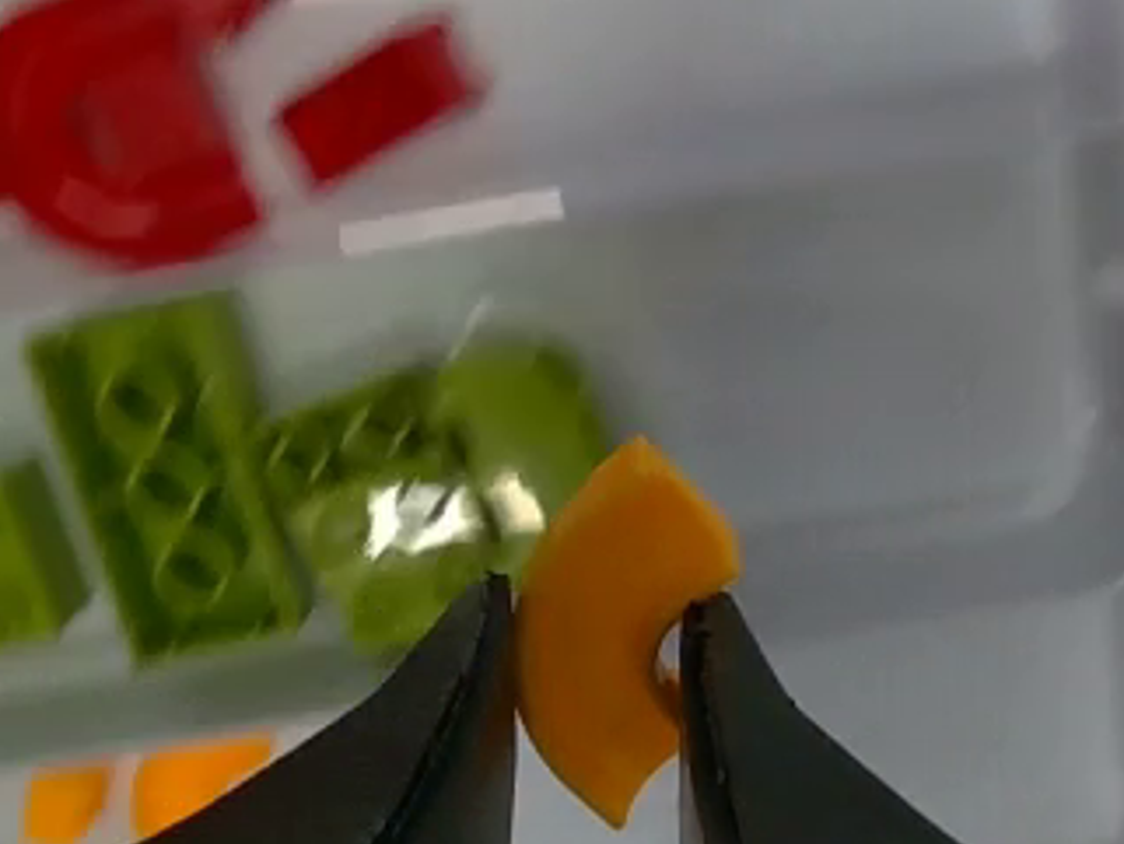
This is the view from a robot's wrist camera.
Which object has less sideways clearance from the picture's right border, the orange legos at (61, 807) or the small orange curved lego at (614, 621)?

the small orange curved lego

If the lime green legos at (173, 499) and the small orange curved lego at (614, 621) were both pushed rightward across the camera's view, which of the lime green legos at (173, 499) or the small orange curved lego at (614, 621) would be in the lead?

the small orange curved lego

Cutting the print down the middle and keeping only the right piece, would you still have most of the orange legos at (61, 807)?

no

